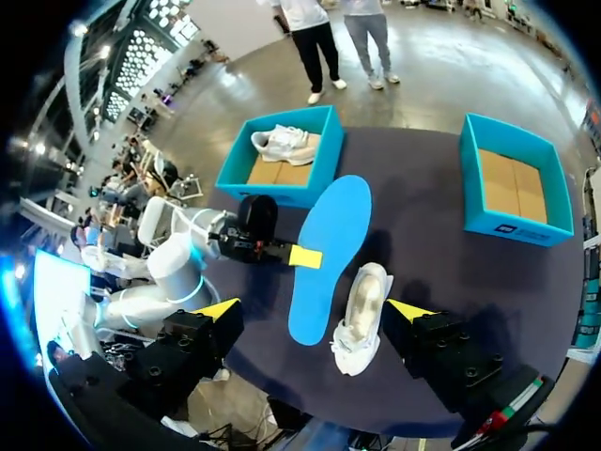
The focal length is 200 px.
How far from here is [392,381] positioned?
381mm

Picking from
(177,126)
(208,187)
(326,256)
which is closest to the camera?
(326,256)

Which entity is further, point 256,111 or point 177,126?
point 177,126

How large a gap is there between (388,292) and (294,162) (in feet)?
1.673

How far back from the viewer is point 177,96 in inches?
171.37

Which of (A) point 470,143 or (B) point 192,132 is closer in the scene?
(A) point 470,143

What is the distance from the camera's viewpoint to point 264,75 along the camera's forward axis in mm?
2606

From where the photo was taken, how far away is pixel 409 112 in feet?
4.649

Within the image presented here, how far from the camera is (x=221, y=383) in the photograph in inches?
54.94

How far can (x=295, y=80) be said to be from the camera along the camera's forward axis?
2173mm

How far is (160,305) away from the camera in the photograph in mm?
309

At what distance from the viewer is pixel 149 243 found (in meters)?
1.289

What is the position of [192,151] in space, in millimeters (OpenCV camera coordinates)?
(-2062, -1345, 2698)

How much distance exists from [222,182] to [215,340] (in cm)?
66.2

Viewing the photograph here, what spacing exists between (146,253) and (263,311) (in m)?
2.320

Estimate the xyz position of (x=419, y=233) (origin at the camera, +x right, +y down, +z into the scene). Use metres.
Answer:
(0.277, 0.006, 0.468)

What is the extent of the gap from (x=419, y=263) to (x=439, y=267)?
5.9 cm

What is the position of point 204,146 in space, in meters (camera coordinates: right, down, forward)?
(-1.715, -1.331, 2.551)

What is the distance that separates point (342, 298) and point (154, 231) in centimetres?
167.9

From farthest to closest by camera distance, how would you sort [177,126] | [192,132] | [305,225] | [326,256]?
[177,126]
[192,132]
[305,225]
[326,256]

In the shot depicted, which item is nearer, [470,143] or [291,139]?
[470,143]

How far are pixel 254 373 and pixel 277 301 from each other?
289mm

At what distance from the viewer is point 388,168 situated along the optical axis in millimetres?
547
